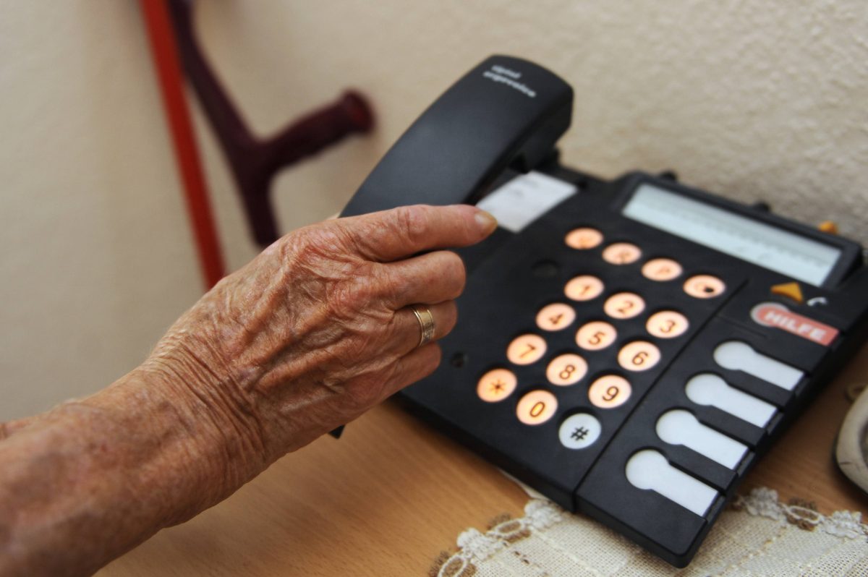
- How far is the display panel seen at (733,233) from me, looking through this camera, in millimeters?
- 558 mm.
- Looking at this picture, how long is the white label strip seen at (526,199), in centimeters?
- 4.9 cm.
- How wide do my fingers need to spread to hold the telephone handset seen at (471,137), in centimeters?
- 4.5 cm.
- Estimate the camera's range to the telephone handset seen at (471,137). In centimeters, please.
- 51.9 cm.
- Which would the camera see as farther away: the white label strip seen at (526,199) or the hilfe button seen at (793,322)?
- The white label strip.
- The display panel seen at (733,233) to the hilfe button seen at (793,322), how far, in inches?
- 2.8 in.
